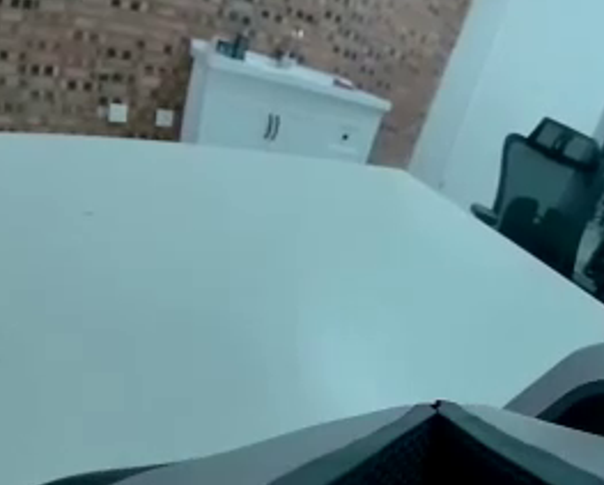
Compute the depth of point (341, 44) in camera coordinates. Around 2001 millimetres.
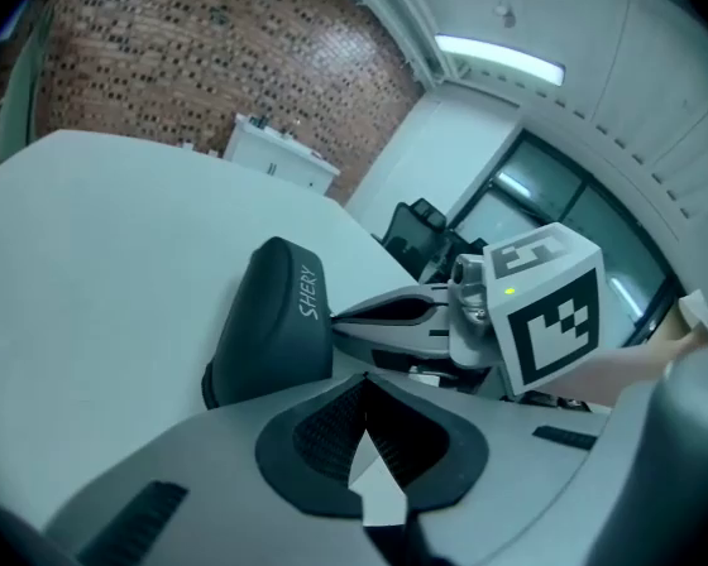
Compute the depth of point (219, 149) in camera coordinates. Around 1316 millimetres.
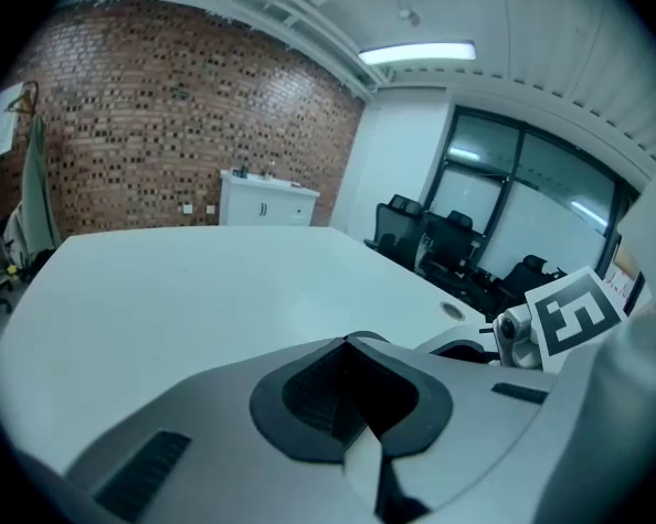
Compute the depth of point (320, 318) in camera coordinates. Around 228 millimetres.
